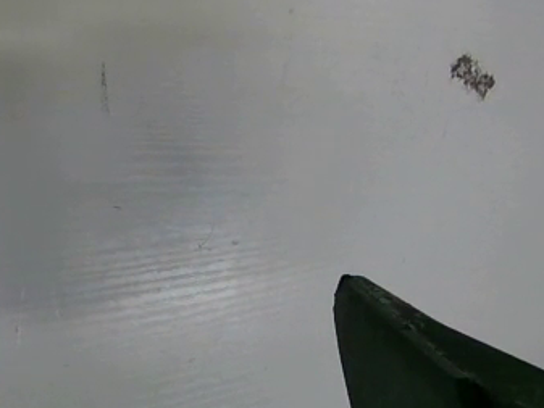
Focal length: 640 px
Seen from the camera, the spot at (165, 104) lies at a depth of 23cm.
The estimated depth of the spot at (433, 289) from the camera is 34cm.
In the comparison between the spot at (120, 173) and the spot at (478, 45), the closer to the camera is the spot at (120, 173).
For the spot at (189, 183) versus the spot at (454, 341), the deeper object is the spot at (189, 183).
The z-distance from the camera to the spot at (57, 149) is 21cm.
